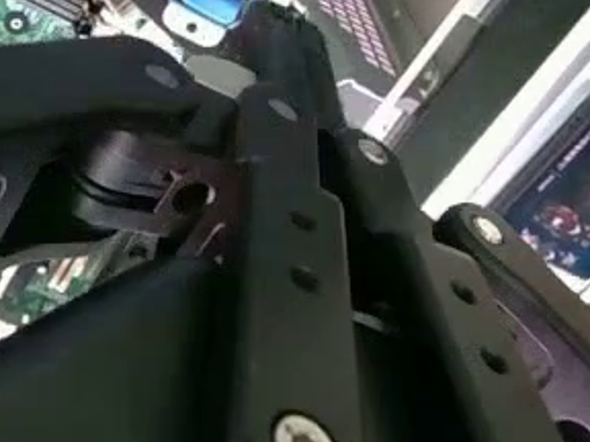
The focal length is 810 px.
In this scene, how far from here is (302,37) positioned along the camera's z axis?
0.151 m

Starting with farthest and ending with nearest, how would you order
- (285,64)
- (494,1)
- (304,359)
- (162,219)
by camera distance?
(494,1) → (285,64) → (162,219) → (304,359)

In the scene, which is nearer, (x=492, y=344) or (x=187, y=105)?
(x=492, y=344)

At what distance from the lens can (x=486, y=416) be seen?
82 millimetres

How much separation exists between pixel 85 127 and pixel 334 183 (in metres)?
0.039

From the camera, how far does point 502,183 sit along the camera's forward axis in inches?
17.92

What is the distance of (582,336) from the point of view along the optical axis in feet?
0.364

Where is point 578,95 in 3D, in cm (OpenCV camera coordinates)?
(14.6, -6.6, 42.7)

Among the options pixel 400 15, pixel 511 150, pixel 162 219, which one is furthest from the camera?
pixel 511 150

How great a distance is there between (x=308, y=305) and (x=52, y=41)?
0.167ft

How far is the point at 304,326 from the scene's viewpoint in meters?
0.080

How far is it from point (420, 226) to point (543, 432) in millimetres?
39

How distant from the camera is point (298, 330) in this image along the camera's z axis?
3.10 inches

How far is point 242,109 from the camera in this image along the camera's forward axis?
118 millimetres

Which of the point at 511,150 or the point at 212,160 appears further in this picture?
the point at 511,150

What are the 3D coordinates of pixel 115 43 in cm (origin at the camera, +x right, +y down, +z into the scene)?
(-2.6, -2.5, 11.2)

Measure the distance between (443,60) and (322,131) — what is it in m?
0.097

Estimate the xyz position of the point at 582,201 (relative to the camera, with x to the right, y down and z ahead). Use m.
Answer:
(0.154, -0.012, 0.453)

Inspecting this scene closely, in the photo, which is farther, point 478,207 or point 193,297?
point 478,207

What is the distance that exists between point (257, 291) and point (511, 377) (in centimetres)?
2.9

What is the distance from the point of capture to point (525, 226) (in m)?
0.460

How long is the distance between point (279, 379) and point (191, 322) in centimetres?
1.5

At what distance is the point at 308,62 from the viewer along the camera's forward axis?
145 mm
